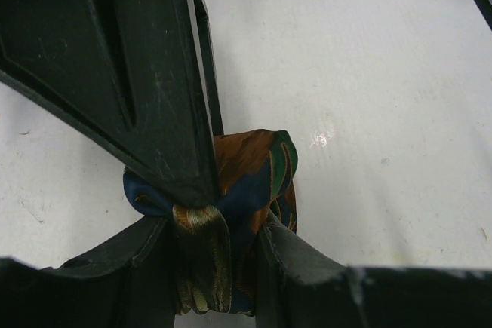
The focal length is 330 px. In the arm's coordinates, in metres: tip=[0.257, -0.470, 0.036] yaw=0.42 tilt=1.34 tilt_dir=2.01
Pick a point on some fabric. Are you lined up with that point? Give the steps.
Fabric: at (217, 228)
Where the gripper would land if it went straight down: (217, 203)
Gap right in the image: about 0.005 m
Gap up in the image: about -0.022 m
Image right, in the arm's axes = (cos(yaw), sin(yaw)) = (cos(0.42), sin(0.42)) = (0.913, 0.408)
Image up, in the arm's axes = (-sin(yaw), cos(yaw)) = (-0.408, 0.913)
Move = gap right * image right + gap up * image up = 0.005 * (0.913, 0.408) + (-0.022) * (-0.408, 0.913) = (0.014, -0.018) m
Goal = tip + move = (0.257, -0.470) + (0.014, -0.018) = (0.271, -0.488) m
Length of the move = sqrt(0.014^2 + (-0.018)^2) = 0.023 m
Lined up (within 0.02 m)? 0.023 >= 0.02, so no
